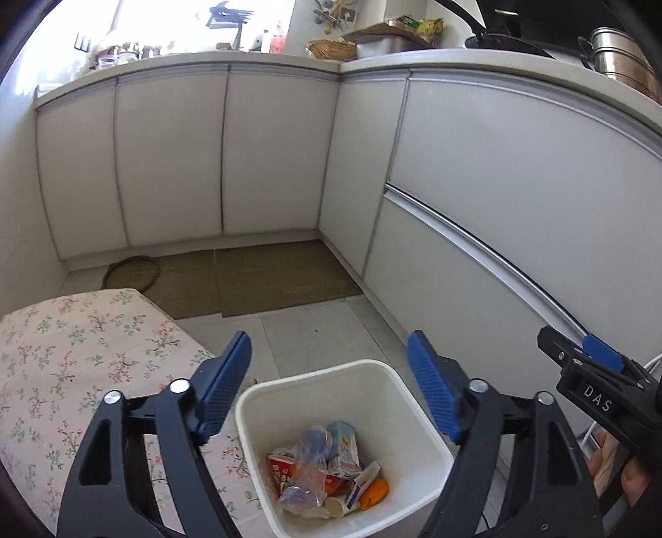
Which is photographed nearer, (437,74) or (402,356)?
(437,74)

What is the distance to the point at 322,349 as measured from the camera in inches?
26.78

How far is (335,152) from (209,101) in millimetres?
493

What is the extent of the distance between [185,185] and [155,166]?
13.5 centimetres

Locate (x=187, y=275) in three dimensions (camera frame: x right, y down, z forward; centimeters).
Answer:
(-52.1, 1.8, 82.6)

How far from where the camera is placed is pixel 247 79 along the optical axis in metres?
0.63

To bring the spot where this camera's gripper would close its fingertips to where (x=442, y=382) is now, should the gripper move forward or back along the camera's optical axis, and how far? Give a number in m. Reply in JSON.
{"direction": "back", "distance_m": 0.051}

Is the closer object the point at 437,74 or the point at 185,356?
the point at 185,356

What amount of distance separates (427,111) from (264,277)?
2.408ft

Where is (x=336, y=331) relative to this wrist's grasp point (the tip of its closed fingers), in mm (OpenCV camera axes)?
(18, 144, 614)

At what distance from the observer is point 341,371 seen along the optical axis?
0.33 metres

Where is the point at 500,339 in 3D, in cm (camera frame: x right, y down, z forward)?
(31.2, 12.6, 38.5)

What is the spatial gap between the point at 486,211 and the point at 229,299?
747 millimetres

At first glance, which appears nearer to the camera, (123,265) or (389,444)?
(389,444)

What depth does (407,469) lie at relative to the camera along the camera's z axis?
298 millimetres

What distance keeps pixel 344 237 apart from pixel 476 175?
0.55 meters

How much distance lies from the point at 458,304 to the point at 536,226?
231mm

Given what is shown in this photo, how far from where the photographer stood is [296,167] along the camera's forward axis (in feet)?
2.96

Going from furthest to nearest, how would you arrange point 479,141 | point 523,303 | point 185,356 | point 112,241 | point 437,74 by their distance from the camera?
point 112,241, point 437,74, point 479,141, point 523,303, point 185,356

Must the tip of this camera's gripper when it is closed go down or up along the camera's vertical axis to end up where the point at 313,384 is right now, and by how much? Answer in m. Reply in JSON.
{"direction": "down", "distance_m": 0.119}

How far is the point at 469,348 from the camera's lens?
0.46 m

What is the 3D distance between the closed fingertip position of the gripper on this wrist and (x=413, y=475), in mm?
337

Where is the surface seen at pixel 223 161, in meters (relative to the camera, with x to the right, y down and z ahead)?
(-0.372, -0.380, 0.773)

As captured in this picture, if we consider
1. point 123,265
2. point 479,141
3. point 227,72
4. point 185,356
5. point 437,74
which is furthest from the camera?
point 123,265

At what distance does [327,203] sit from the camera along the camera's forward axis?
3.238 feet

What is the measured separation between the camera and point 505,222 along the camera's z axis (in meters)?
0.36

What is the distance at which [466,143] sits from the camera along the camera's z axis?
398 mm
